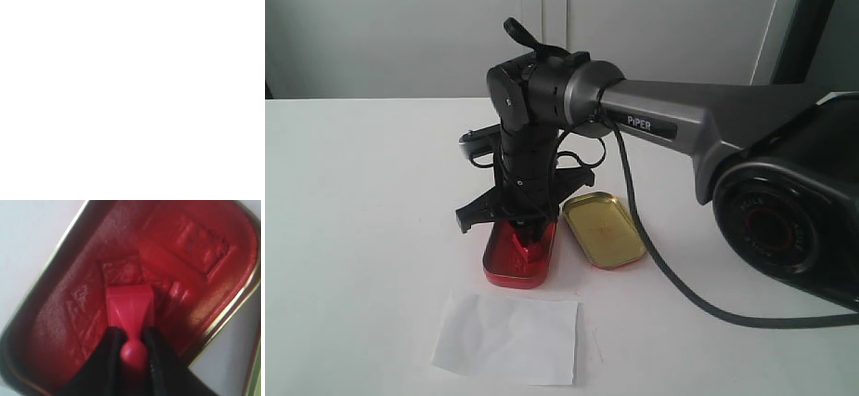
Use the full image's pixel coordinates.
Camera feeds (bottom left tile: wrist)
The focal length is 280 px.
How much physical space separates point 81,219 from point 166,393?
84 millimetres

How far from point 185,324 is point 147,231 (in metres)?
0.047

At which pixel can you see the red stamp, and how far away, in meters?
(129, 305), 0.109 meters

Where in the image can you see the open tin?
[16, 328]

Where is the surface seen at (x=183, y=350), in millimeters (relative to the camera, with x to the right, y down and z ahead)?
(26, 25, 137)

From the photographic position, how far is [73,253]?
0.418ft

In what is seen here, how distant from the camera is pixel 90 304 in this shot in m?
0.133

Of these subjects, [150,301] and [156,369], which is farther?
[150,301]

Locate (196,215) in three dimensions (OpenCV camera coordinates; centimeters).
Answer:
(2.9, -3.6, 12.3)

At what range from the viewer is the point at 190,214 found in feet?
0.402

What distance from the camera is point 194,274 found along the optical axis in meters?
0.129

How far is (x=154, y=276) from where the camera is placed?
12.8 cm

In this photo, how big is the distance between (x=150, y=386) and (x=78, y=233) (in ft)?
0.235

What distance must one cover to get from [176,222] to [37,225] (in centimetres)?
6.3

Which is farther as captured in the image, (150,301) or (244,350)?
(244,350)

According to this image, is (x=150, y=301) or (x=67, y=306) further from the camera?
(x=67, y=306)

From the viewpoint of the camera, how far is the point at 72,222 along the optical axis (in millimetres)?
125

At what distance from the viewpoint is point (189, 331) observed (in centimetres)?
13.5

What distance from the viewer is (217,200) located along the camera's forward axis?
4.77 inches
